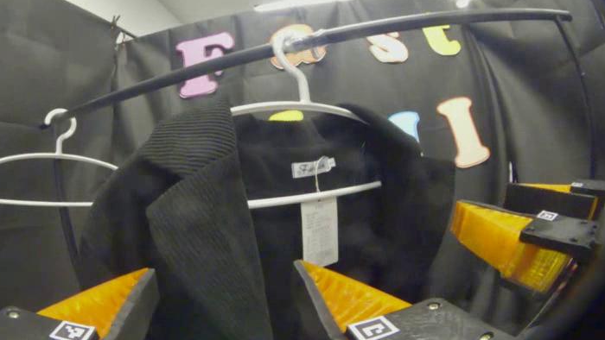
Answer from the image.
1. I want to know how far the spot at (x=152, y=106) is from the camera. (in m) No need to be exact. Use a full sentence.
The spot at (x=152, y=106) has a depth from the camera of 1.10 m.
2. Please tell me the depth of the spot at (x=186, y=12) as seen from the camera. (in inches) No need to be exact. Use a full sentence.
In camera coordinates, the spot at (x=186, y=12) has a depth of 93 in.
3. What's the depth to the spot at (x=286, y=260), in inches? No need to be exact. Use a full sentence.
The spot at (x=286, y=260) has a depth from the camera of 11 in.
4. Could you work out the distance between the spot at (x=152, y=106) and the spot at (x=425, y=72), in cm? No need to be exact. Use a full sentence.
The actual distance between the spot at (x=152, y=106) and the spot at (x=425, y=72) is close to 120 cm.
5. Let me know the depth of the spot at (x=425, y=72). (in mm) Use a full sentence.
From the viewpoint of this photo, the spot at (x=425, y=72) is 947 mm away.
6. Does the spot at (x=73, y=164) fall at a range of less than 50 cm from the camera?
no
